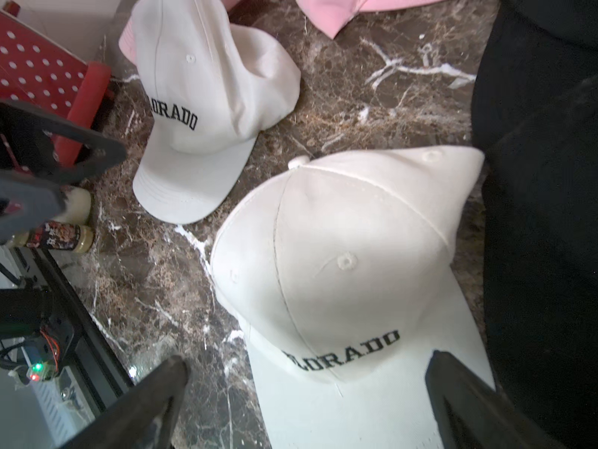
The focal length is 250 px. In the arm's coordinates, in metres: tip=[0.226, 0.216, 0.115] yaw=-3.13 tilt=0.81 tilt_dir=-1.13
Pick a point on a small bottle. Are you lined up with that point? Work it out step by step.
Small bottle: pixel (61, 232)
Spot straight below the gripper: (336, 350)
Error right in the image: about -0.396 m
Error up in the image: about 0.095 m
Image right, in the arm's axes = (cos(yaw), sin(yaw)) = (cos(-3.13), sin(-3.13)) = (-1.000, -0.012)
Image up, in the arm's axes = (-sin(yaw), cos(yaw)) = (0.012, -1.000)
Move = error right * image right + error up * image up = -0.396 * (-1.000, -0.012) + 0.095 * (0.012, -1.000) = (0.397, -0.090) m
New position = tip + move = (0.226, 0.216) + (0.397, -0.090) = (0.623, 0.126) m
Distance to move = sqrt(0.397^2 + (-0.090)^2) = 0.407 m
Lined up (within 0.02 m)? 0.407 >= 0.02, so no
